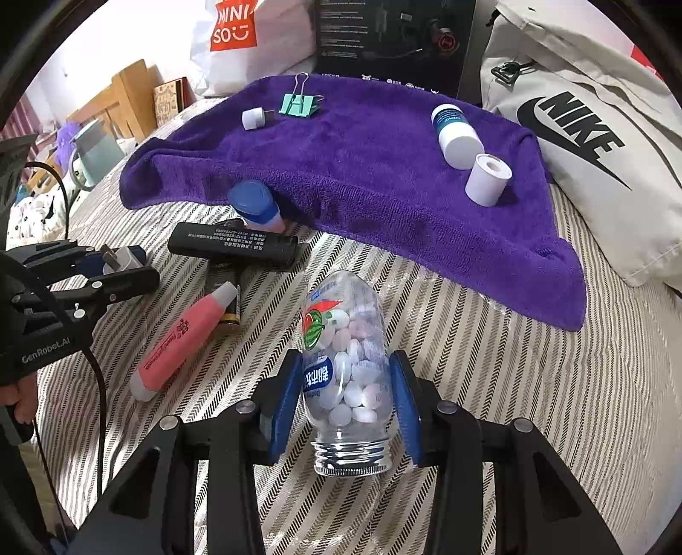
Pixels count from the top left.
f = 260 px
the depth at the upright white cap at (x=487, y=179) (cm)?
15.2
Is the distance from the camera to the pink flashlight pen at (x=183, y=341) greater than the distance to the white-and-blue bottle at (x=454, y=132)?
no
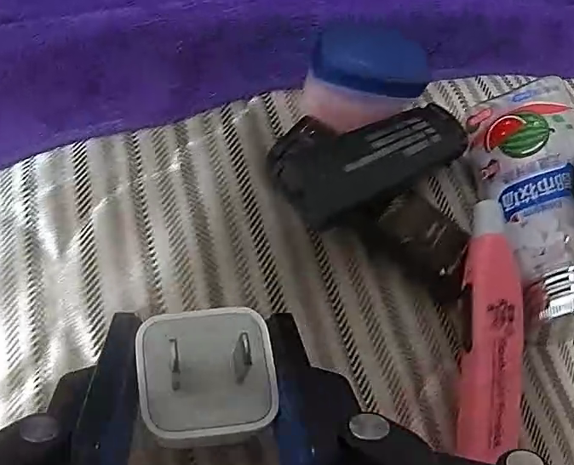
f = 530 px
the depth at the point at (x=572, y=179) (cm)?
12.9
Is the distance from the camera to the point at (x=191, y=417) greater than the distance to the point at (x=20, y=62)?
no
